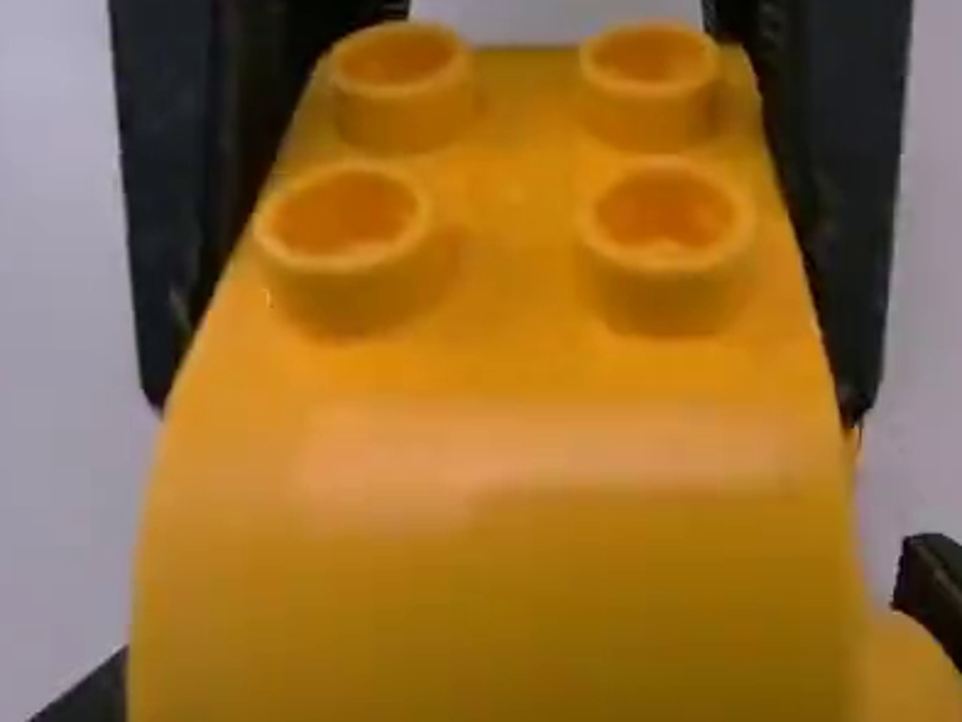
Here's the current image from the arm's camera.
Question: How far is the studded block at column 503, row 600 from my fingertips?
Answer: 53 mm.

